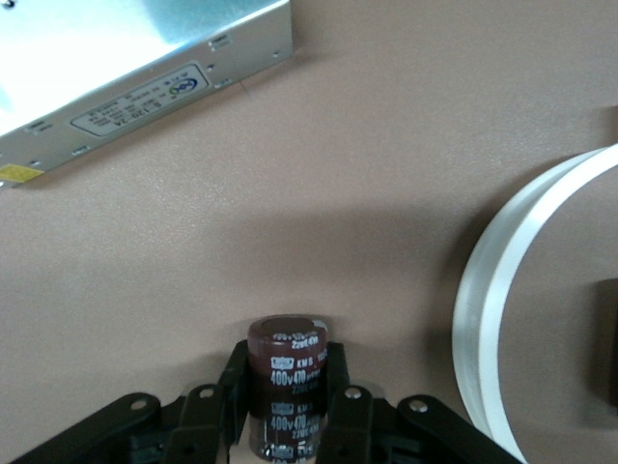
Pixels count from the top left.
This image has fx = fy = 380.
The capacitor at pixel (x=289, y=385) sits 13.2 centimetres from the camera.
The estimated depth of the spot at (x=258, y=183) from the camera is 15.6 centimetres.
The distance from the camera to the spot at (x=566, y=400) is 16.3 centimetres.
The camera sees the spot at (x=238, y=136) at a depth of 15.5 centimetres.
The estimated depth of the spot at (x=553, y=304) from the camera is 16.2 centimetres.
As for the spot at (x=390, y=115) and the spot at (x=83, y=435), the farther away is the spot at (x=390, y=115).
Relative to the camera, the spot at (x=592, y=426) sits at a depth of 16.4 centimetres.
